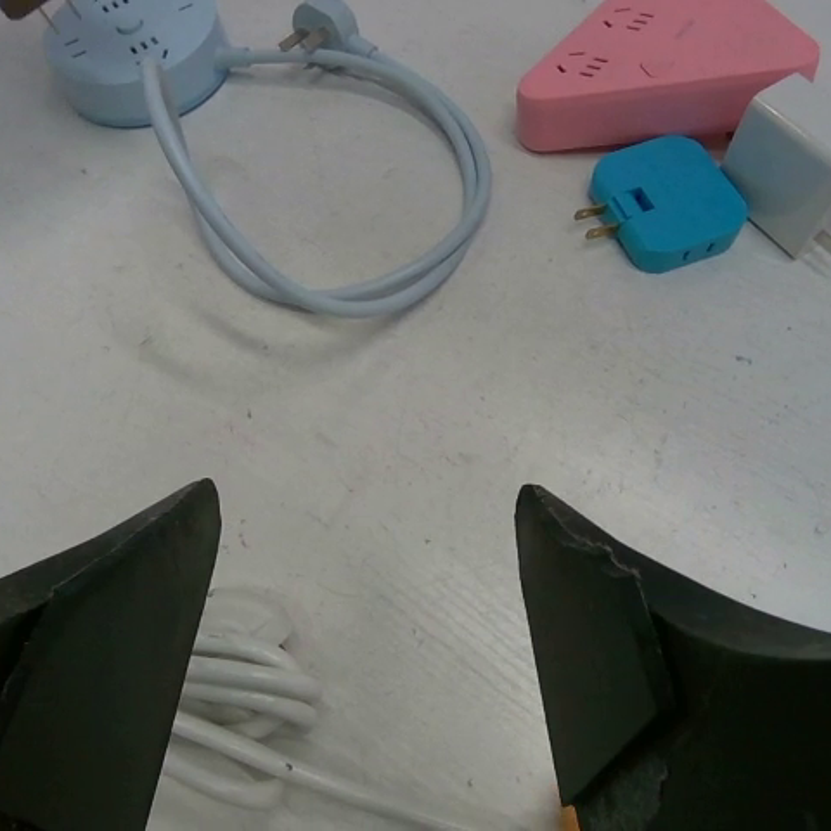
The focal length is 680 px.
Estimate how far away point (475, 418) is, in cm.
29.1
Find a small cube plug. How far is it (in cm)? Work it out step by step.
Pixel: (667, 203)
Edges: (600, 163), (731, 244)
Size in pixels = √((731 − 600)² + (244 − 163)²) = 154 px
Actual size ≈ 7.2 cm
Distance = focal length × actual size / size in pixels = 680 × 7.2 / 154 = 31.8 cm
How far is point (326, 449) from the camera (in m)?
0.290
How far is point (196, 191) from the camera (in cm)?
24.3
